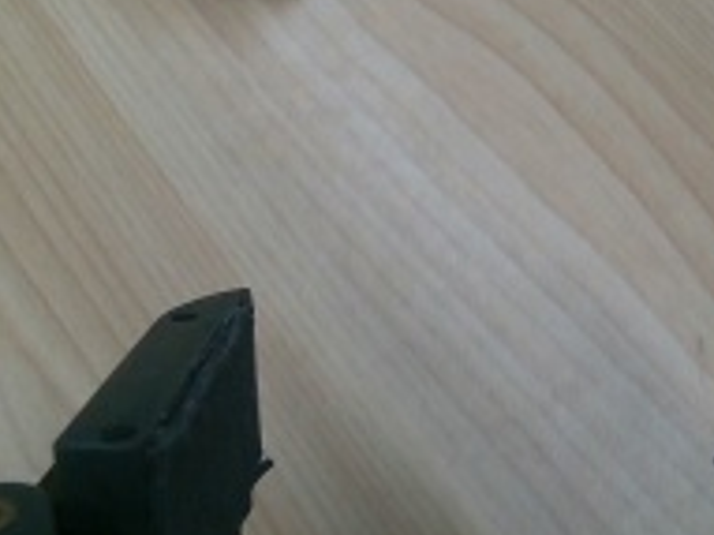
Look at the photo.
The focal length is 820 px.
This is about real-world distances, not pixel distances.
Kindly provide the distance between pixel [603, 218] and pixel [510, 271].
~2.5 cm
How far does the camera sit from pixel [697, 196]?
~17.2 cm
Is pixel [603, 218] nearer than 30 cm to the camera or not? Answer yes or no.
yes
